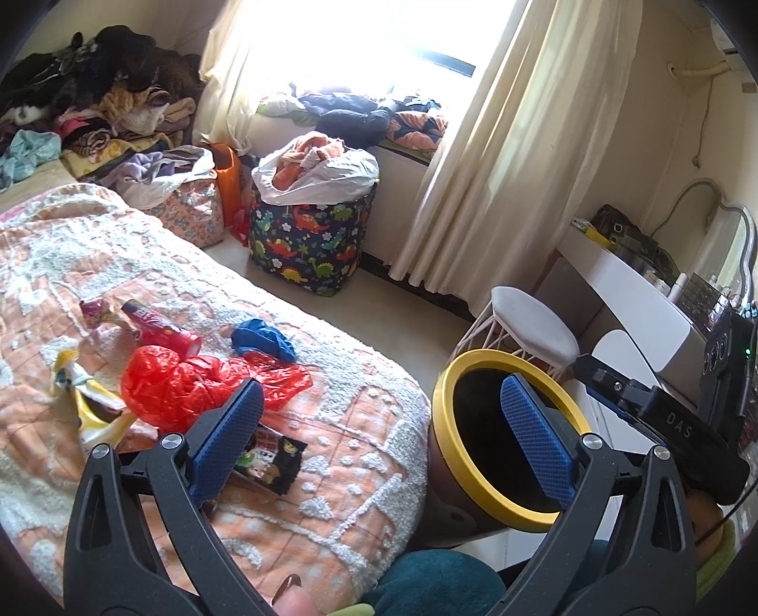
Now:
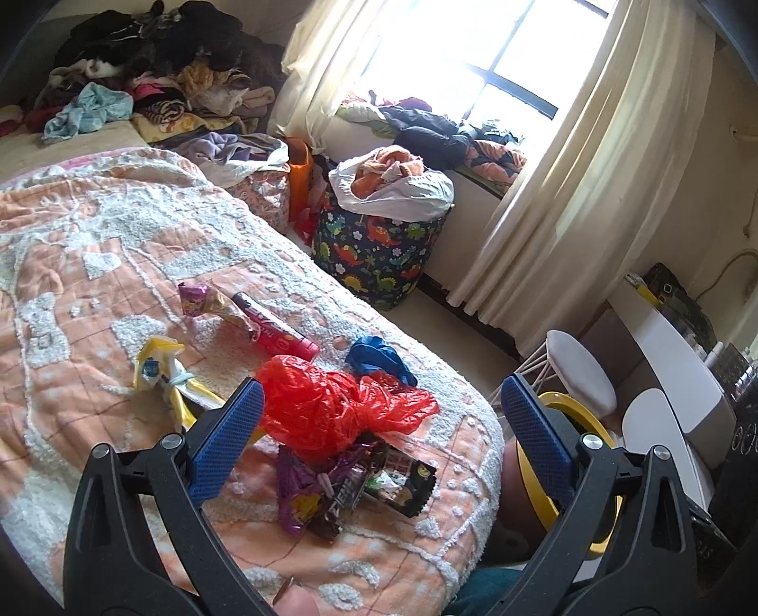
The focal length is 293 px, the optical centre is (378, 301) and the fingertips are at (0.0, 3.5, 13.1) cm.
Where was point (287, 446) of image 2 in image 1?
[161, 428]
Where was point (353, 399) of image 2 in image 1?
[210, 379]
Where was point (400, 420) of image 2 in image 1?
[266, 397]
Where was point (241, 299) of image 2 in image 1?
[130, 305]
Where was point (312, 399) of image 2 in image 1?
[161, 380]
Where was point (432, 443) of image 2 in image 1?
[323, 419]
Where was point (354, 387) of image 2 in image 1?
[211, 368]
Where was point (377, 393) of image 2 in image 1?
[241, 372]
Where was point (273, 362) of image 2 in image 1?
[136, 353]
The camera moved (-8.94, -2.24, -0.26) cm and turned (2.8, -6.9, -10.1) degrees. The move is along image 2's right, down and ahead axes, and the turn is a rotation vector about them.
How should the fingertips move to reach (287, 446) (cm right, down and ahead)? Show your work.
Match in image 1: (161, 428)
Lens distortion: too large to triangulate
Estimated depth ≈ 16.5 cm
Right of the camera ≈ -5.9 cm
Down from the camera ≈ 9.3 cm
Offset = (right, down, depth) − fingertips = (-5.9, 9.3, 16.5) − (0.0, 3.5, 13.1) = (-5.9, 5.8, 3.4) cm
Between the fingers? no
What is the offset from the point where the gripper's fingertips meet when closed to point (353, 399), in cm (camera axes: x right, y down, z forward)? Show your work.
Match in image 1: (210, 379)
Lens distortion: too large to triangulate
Estimated depth ≈ 19.5 cm
Right of the camera ≈ -1.7 cm
Down from the camera ≈ 6.8 cm
Offset = (right, down, depth) − fingertips = (-1.7, 6.8, 19.5) − (0.0, 3.5, 13.1) = (-1.7, 3.3, 6.4) cm
Between the fingers? no
